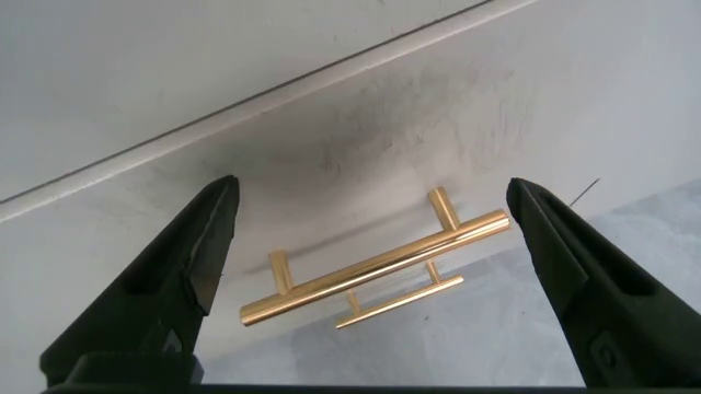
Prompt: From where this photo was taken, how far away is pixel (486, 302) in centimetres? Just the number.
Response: 56.5

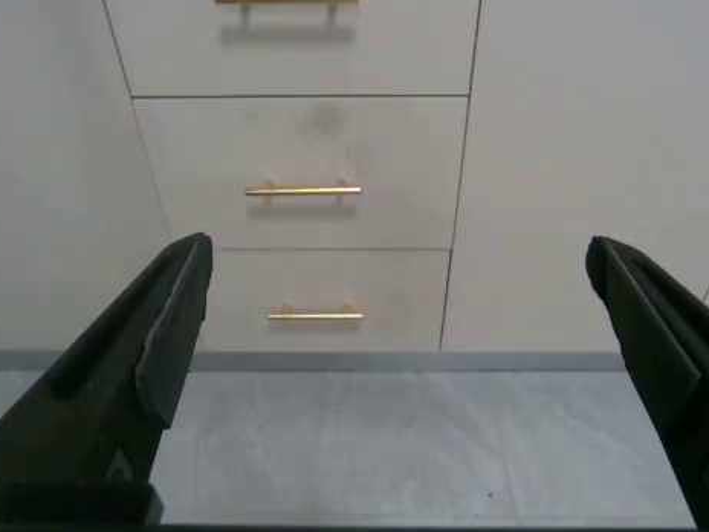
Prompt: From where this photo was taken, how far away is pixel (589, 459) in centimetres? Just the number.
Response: 81.1

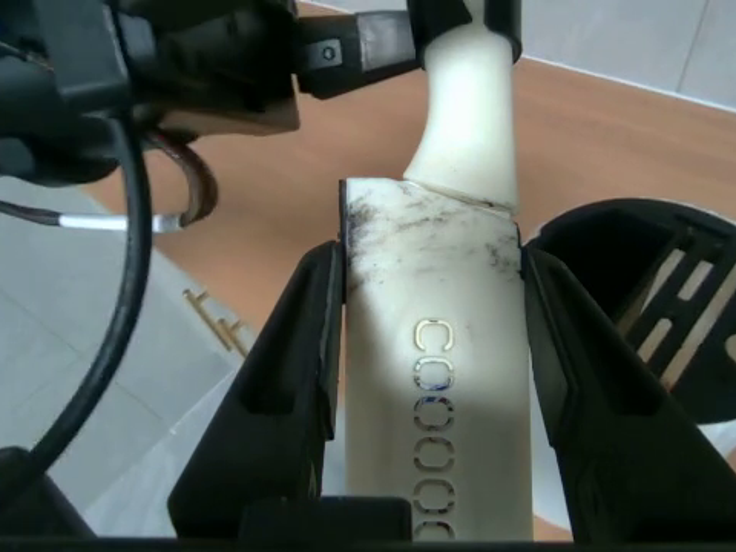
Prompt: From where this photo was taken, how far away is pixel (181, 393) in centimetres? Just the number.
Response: 130.8

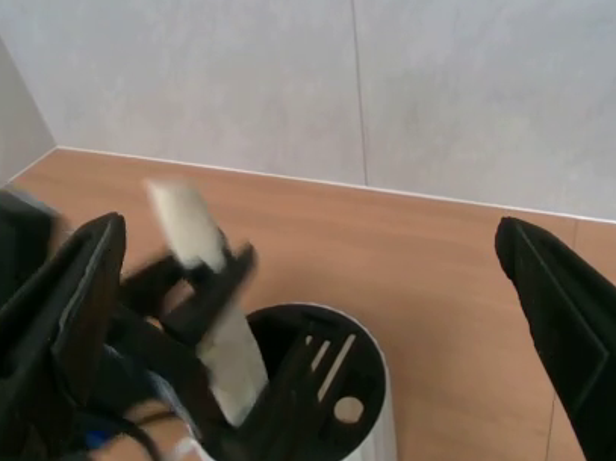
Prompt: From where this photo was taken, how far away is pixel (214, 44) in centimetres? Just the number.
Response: 78.9

